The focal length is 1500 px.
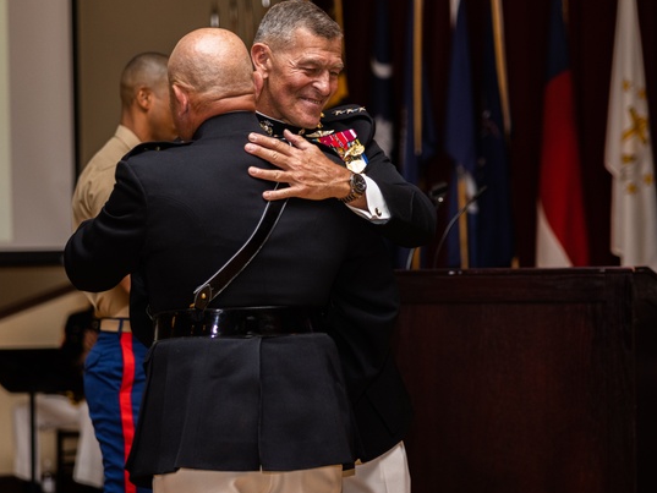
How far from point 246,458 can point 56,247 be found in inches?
194

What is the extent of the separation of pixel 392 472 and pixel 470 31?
5.24 m

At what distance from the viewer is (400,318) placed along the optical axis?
3582 millimetres

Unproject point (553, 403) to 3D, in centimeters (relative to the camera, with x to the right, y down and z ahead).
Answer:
(52, 36, 345)

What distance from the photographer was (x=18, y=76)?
283 inches

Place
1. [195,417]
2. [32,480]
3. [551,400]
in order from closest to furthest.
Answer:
[195,417], [551,400], [32,480]

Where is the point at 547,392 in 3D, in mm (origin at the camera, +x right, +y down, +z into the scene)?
(507, 337, 3453)

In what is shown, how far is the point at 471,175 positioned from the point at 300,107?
16.5ft

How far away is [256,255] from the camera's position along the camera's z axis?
2350mm

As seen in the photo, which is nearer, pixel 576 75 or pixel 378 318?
pixel 378 318

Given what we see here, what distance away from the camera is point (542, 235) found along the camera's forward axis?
7.37 m

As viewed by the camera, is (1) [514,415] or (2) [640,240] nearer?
(1) [514,415]

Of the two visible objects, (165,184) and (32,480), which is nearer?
(165,184)

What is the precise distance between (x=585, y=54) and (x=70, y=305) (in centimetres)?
307

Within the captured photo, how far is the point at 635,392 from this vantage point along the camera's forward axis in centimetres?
339

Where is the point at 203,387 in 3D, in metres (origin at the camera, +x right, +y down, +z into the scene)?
(-0.19, 0.22, 2.34)

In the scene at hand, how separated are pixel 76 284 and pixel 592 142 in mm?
5314

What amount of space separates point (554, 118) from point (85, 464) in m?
2.81

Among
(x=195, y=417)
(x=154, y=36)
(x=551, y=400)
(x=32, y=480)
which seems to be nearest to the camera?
(x=195, y=417)

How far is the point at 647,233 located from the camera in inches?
281

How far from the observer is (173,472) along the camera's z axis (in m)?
2.33

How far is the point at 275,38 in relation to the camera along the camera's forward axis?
2.51 metres

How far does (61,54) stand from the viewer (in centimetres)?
719
